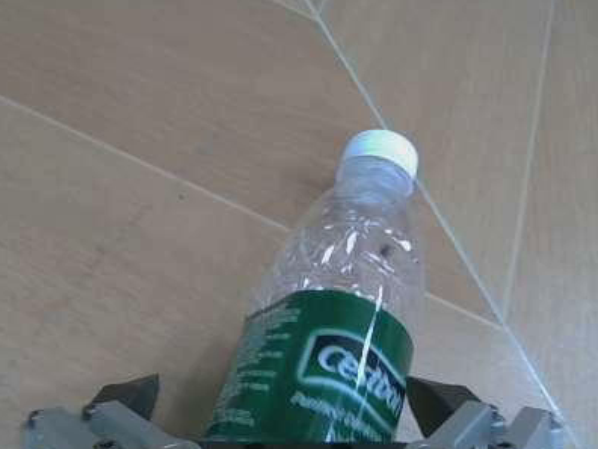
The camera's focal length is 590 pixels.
Q: 32 cm: is point (92, 286) farther than that from the camera?
A) No B) Yes
A: A
Q: 20 cm: is point (529, 129) farther than that from the camera?
A) No B) Yes
A: B
Q: 14 cm: is point (104, 68) farther than that from the camera?
A) Yes B) No
A: A
Q: 20 cm: is point (535, 278) farther than that from the camera?
A) Yes B) No
A: A
Q: 15 cm: is point (493, 266) farther than that from the camera?
A) No B) Yes
A: B
Q: 9.7 cm: is point (361, 162) farther than that from the camera?
A) Yes B) No
A: A
